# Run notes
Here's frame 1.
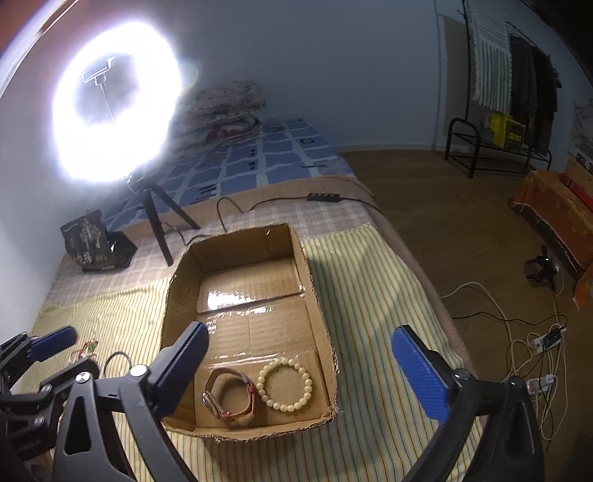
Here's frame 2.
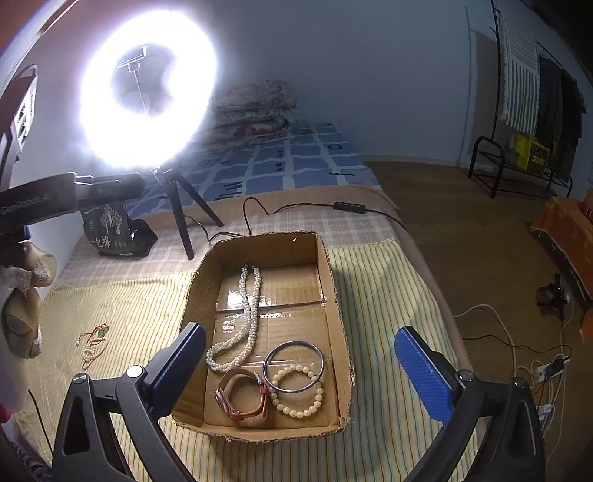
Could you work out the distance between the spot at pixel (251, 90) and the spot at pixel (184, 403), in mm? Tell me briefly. Looks like 1135 mm.
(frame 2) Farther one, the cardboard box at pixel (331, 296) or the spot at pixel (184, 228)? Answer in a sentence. The spot at pixel (184, 228) is further.
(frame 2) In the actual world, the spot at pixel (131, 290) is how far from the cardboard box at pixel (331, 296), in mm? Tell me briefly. 387 mm
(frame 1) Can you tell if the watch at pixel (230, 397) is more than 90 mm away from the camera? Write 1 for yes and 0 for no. 1
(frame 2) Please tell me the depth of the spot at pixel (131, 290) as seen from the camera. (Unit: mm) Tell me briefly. Approximately 364 mm.
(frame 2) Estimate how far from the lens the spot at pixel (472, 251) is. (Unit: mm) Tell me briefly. 823 mm.
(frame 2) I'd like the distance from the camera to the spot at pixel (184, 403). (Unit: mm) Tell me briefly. Roughly 183 mm from the viewpoint.
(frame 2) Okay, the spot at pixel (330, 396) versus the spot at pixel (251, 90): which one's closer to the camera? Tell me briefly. The spot at pixel (330, 396), it seems.
